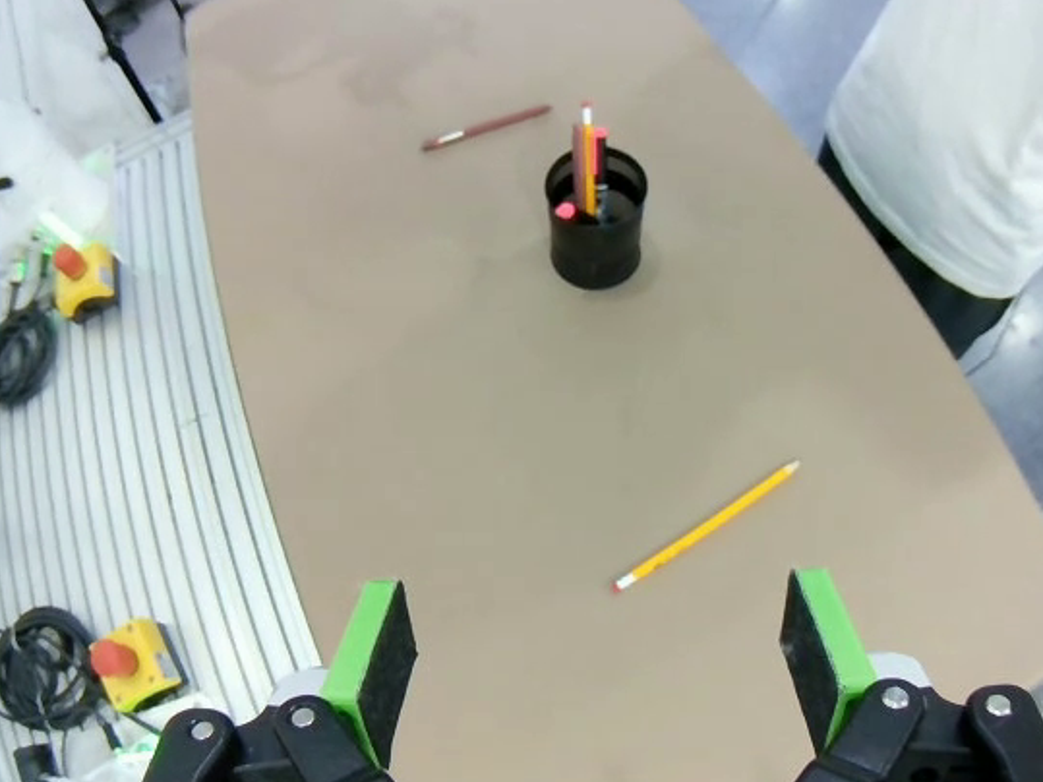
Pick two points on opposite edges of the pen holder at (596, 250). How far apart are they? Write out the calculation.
Real size ≈ 7.2 cm
Edges: (550, 224), (641, 216)
Size in the image = √((641 − 550)² + (224 − 216)²) = 91 px
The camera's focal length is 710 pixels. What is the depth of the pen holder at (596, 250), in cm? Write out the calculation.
Depth = focal length × real size ÷ size in the image = 710 × 7.2 ÷ 91 = 56.2 cm
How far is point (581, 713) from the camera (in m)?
0.488
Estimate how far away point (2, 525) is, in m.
0.667
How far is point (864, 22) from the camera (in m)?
2.104
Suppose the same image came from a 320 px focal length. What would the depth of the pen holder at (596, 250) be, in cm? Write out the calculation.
Depth = focal length × real size ÷ size in the image = 320 × 7.2 ÷ 91 = 25.3 cm
